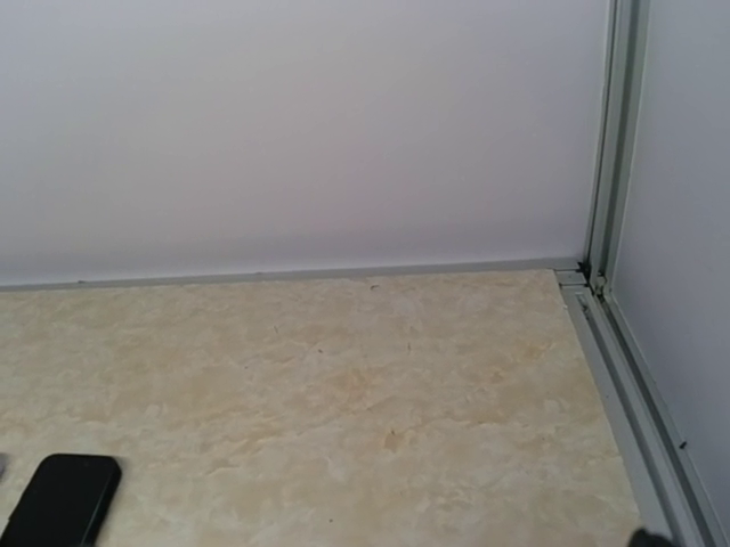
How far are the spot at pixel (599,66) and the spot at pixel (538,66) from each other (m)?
Approx. 0.064 m.
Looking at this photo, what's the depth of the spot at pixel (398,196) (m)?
Approx. 0.642 m.
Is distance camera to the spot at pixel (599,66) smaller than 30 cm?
No.
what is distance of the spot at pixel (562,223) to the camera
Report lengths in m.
Approx. 0.652 m.
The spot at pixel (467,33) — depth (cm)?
Approx. 54.2 cm.
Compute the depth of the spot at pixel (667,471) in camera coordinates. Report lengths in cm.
Approx. 40.3 cm.
